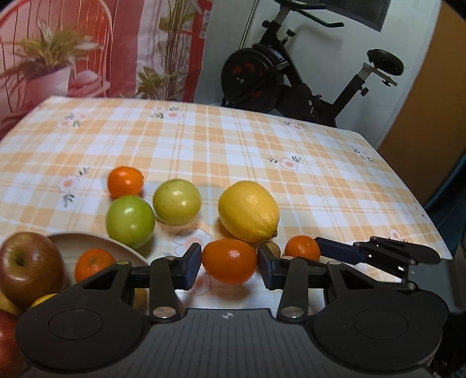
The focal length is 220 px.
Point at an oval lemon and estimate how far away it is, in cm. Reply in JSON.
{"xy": [248, 210], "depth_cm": 18.9}
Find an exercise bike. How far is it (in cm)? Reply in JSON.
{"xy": [254, 72], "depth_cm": 116.6}
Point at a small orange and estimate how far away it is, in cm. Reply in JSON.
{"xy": [125, 180], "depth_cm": 20.6}
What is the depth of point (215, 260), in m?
0.14
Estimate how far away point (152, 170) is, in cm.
26.4
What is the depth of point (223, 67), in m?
1.30
